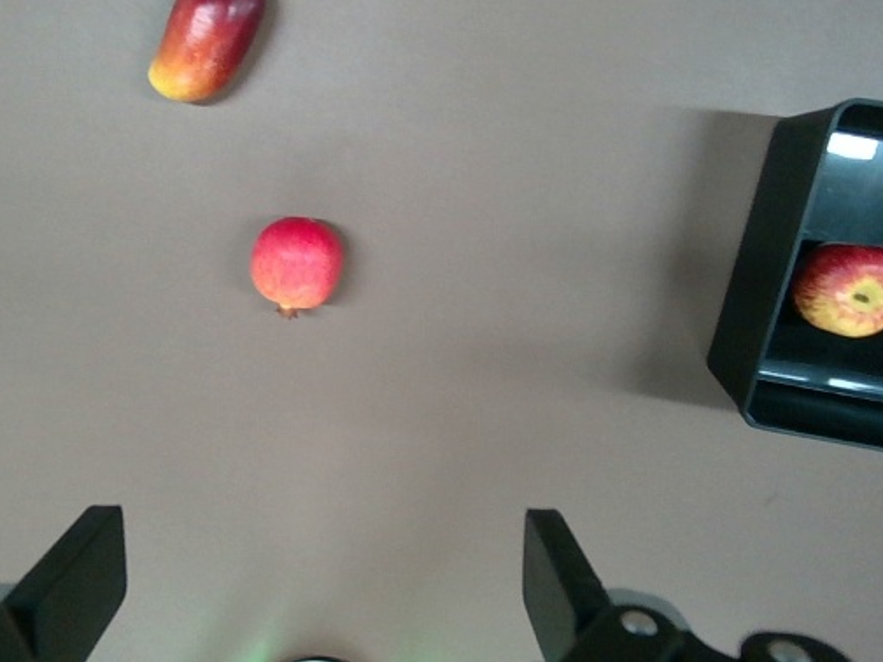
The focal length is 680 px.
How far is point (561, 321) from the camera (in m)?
0.605
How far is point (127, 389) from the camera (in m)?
0.672
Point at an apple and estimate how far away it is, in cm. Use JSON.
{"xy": [852, 289], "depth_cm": 50.9}
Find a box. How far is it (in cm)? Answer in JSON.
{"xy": [769, 267], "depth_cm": 50.8}
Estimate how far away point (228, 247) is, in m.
0.627
